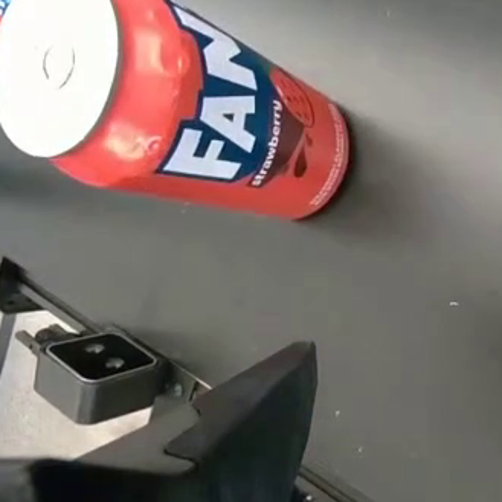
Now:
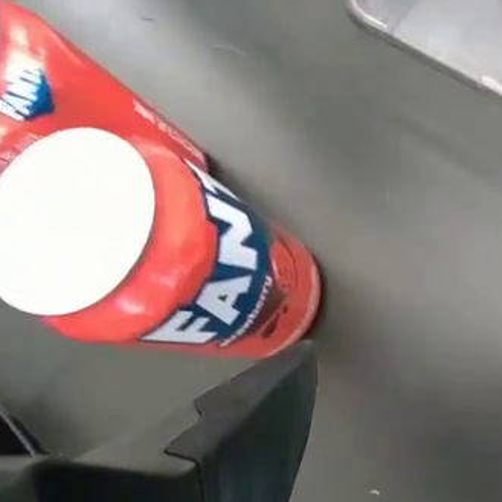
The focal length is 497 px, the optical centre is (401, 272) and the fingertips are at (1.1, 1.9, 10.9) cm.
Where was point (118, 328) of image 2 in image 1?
[125, 161]
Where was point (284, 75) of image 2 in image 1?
out of view
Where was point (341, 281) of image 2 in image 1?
[371, 138]
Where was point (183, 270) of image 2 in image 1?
[171, 82]
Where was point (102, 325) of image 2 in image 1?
[108, 159]
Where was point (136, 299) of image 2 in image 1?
[131, 122]
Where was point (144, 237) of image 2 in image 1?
[115, 49]
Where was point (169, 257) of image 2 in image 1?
[149, 67]
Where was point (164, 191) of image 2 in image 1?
[123, 3]
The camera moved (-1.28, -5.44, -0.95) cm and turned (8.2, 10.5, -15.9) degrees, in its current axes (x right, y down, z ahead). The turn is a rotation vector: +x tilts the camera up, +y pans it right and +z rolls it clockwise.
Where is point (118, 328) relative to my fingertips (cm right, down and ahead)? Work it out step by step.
Same point in image 1: (125, 161)
Lens distortion: small
With the camera's turn undone = (125, 161) rotated by (-8.2, -10.5, 15.9) degrees = (42, 134)
Disparity in y = 134 - 328 = -194 px
Pixels from centre = 134 - 272 = -138 px
Depth = (focal length · move down - pixels from centre · move ahead) / disparity = (497 · (-5.44) - (-138) · (-0.95)) / (-194) = (-2703.68 - 131.1) / (-194) = -2834.78 / (-194) = 14.6 cm
Right of the camera = (x - centre x) · depth / focal length = (118 - 401) · 14.6 / 497 = -8.3 cm
Down from the camera = (y - centre y) · depth / focal length = (328 - 272) · 14.6 / 497 = 1.6 cm
Offset = (right, down, depth) - fingertips = (-8.3, 1.6, 14.6) - (1.1, 1.9, 10.9) = (-9.4, -0.3, 3.7) cm
Between the fingers? no
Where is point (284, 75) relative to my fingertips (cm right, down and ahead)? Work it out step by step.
Same point in image 1: out of view, so can't triangulate
Depth ≈ 28.8 cm
Right of the camera = (x - centre x) · depth / focal length = (284 - 401) · 28.8 / 497 = -6.8 cm
Down from the camera = (y - centre y) · depth / focal length = (75 - 272) · 28.8 / 497 = -11.4 cm
Offset = (right, down, depth) - fingertips = (-6.8, -11.4, 28.8) - (1.1, 1.9, 10.9) = (-7.9, -13.3, 17.9) cm
Between the fingers? no
